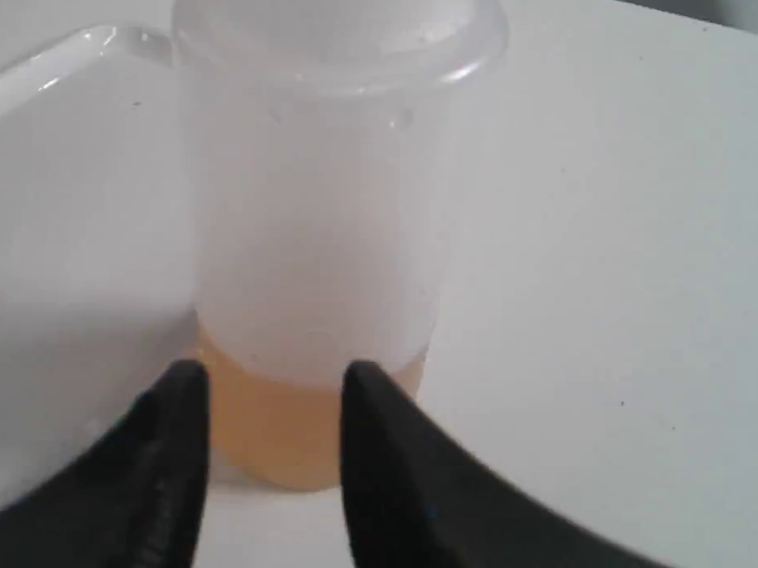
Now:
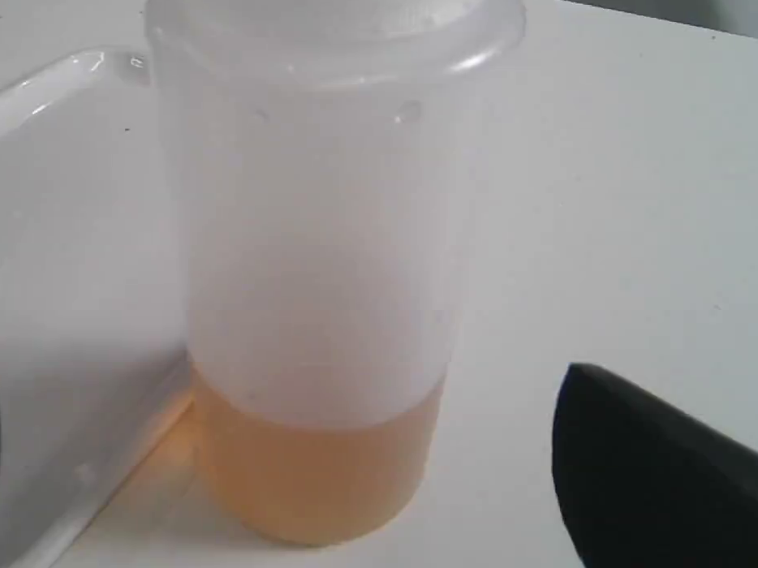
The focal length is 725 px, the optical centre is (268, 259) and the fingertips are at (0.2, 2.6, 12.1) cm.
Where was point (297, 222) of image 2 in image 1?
[300, 209]
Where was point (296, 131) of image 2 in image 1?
[303, 131]
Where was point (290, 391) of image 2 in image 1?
[288, 354]
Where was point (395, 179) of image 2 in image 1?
[388, 174]
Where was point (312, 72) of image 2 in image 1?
[319, 81]
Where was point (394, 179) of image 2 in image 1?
[387, 174]
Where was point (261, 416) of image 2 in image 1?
[262, 375]
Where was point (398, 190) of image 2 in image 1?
[390, 184]
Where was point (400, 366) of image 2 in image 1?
[386, 335]
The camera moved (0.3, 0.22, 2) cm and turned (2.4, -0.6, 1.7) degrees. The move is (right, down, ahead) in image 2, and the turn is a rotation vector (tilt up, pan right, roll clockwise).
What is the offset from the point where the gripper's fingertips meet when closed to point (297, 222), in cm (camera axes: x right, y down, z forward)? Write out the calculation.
Match in image 1: (300, 209)
Lens distortion: small
With the camera's turn undone = (300, 209) rotated by (-2.4, 0.6, -1.7) degrees = (306, 238)
Disparity in y = 238 - 222 = 16 px
Pixels from centre = 238 - 259 = -21 px
Depth = (focal length * move down - pixels from centre * move ahead) / disparity = (725 * 0.22 - (-21) * 2) / 16 = (159.5 - (-42)) / 16 = 201.5 / 16 = 12.6 cm
Right of the camera = (x - centre x) * depth / focal length = (297 - 268) * 12.6 / 725 = 0.5 cm
Down from the camera = (y - centre y) * depth / focal length = (222 - 259) * 12.6 / 725 = -0.6 cm
Offset = (right, down, depth) - fingertips = (0.5, -0.6, 12.6) - (0.2, 2.6, 12.1) = (0.3, -3.2, 0.5) cm
Between the fingers? no
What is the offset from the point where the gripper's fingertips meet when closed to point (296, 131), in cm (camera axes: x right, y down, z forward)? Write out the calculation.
Match in image 1: (303, 131)
Lens distortion: small
With the camera's turn undone = (303, 131) rotated by (-2.4, 0.6, -1.7) degrees = (307, 161)
Disparity in y = 161 - 131 = 30 px
Pixels from centre = 161 - 259 = -98 px
Depth = (focal length * move down - pixels from centre * move ahead) / disparity = (725 * 0.22 - (-98) * 2) / 30 = (159.5 - (-196)) / 30 = 355.5 / 30 = 11.8 cm
Right of the camera = (x - centre x) * depth / focal length = (296 - 268) * 11.8 / 725 = 0.5 cm
Down from the camera = (y - centre y) * depth / focal length = (131 - 259) * 11.8 / 725 = -2.1 cm
Offset = (right, down, depth) - fingertips = (0.5, -2.1, 11.8) - (0.2, 2.6, 12.1) = (0.3, -4.7, -0.3) cm
Between the fingers? no
